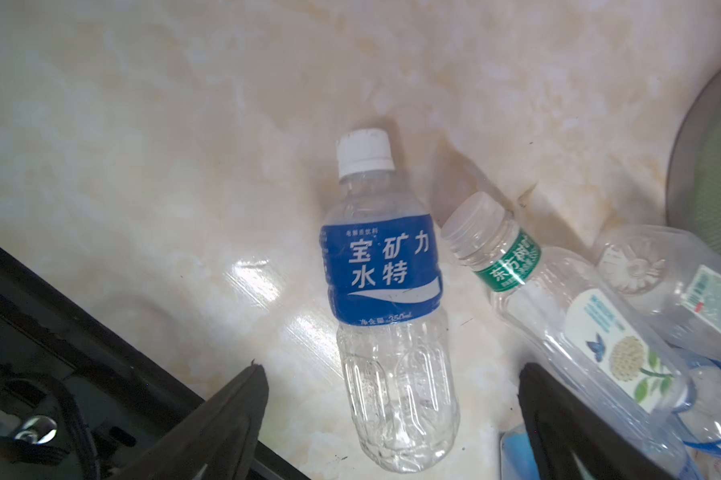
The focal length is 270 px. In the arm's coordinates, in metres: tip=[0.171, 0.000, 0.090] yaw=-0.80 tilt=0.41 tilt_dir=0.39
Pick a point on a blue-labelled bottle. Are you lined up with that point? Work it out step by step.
Blue-labelled bottle: at (382, 270)
Where the gripper would land: (375, 335)
Offset right in the image ≈ 0.003 m
Offset up in the image ≈ 0.030 m
Image right, in the arm's axes = (cos(yaw), sin(yaw)) = (cos(-0.80), sin(-0.80)) = (0.697, -0.717)
Image up, in the arm's axes = (-sin(yaw), cos(yaw)) = (0.717, 0.697)
Move = offset right × image right + offset up × image up = 0.003 × (0.697, -0.717) + 0.030 × (0.717, 0.697) = (0.024, 0.019) m
New position = tip + move = (0.171, 0.000) + (0.024, 0.019) = (0.195, 0.019) m
Length of the move = √(0.024² + 0.019²) = 0.031 m
Lined up (within 0.02 m)? 0.031 ≥ 0.02, so no
